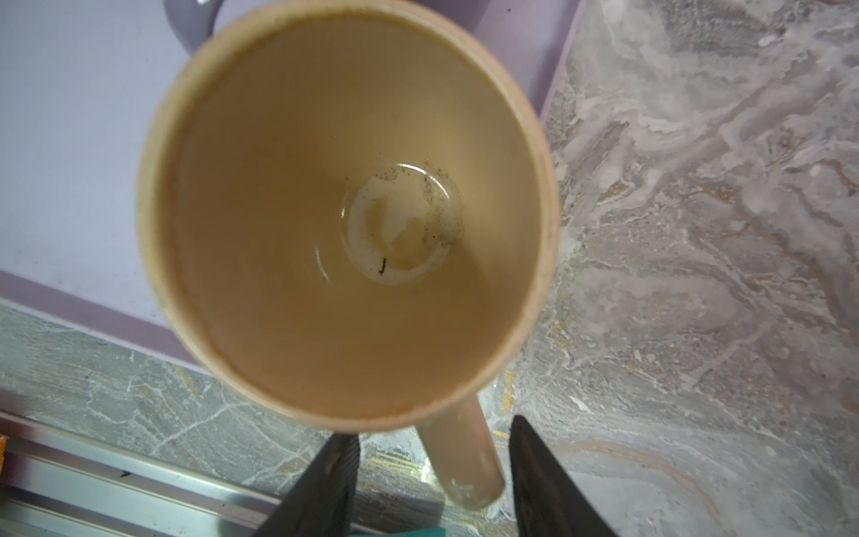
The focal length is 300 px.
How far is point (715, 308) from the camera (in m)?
0.156
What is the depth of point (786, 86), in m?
0.143
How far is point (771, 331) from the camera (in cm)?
15.7
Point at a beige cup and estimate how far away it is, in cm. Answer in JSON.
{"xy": [427, 224], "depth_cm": 13.9}
